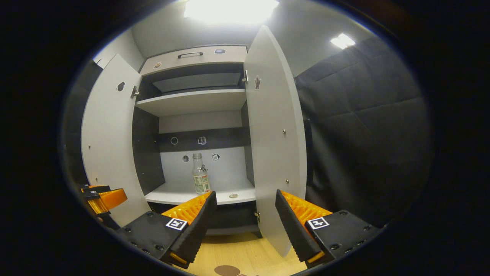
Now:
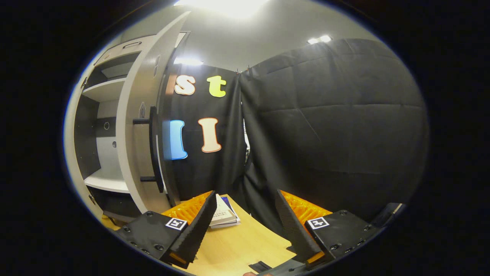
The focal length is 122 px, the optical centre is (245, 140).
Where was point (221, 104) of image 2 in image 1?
hidden
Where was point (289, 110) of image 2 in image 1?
[345, 114]
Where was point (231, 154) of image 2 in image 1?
hidden
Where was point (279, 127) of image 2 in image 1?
[338, 132]
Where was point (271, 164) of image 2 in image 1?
[333, 169]
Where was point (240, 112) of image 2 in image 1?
hidden
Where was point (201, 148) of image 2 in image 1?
hidden
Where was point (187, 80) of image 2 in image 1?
hidden
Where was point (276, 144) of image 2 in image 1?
[336, 149]
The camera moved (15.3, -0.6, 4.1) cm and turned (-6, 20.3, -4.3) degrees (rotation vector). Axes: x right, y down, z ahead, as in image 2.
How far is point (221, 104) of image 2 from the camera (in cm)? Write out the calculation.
Match in image 1: hidden, so can't triangulate
Depth by eye ≈ 105.3 cm
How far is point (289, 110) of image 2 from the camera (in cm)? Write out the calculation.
Match in image 1: (345, 114)
Lens distortion: too large to triangulate
Depth by eye ≈ 72.7 cm
